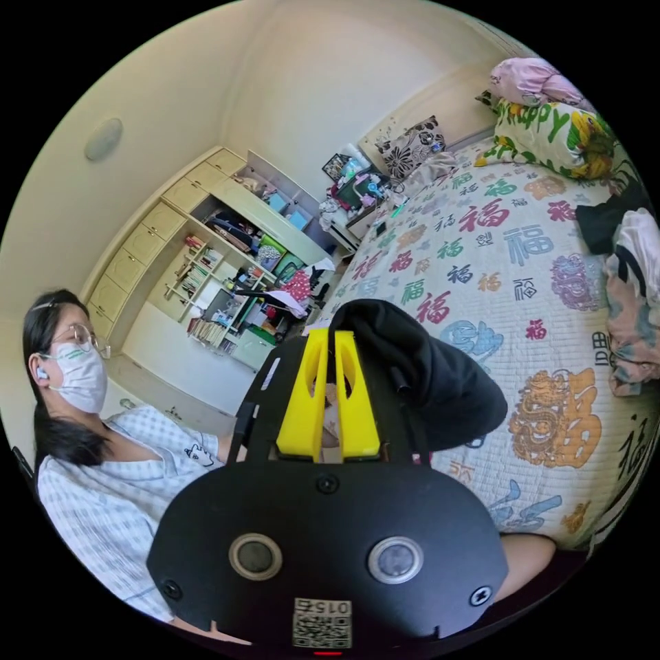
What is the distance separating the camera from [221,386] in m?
2.539

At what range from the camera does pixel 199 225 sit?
185.2 centimetres

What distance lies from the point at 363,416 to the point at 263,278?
255.1 cm

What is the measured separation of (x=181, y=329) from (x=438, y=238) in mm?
2981

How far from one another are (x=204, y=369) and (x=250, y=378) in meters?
0.706

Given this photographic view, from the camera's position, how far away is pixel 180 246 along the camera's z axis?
203.9 centimetres

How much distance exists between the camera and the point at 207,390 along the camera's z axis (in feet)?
8.006

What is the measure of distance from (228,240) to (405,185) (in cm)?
209.4

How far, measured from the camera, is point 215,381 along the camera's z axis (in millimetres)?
2498

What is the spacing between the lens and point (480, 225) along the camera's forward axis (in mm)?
457

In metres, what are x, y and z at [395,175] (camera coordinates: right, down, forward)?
(0.548, -1.353, 1.254)

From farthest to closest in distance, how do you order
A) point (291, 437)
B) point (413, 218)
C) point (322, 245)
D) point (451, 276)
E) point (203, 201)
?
point (322, 245), point (203, 201), point (413, 218), point (451, 276), point (291, 437)

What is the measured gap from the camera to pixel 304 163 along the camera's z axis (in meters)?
1.826

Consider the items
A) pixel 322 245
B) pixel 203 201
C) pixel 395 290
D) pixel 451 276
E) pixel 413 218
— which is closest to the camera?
pixel 451 276

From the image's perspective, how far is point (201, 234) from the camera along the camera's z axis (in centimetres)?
202.3

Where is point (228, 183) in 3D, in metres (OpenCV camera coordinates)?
(-1.383, -2.041, 1.913)

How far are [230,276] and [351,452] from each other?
296.5 cm

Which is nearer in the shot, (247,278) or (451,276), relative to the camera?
(451,276)

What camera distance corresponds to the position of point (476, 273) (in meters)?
0.411

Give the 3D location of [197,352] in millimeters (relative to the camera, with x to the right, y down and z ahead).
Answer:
(-1893, 237, 2356)

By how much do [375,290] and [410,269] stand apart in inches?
6.87

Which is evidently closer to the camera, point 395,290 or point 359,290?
point 395,290
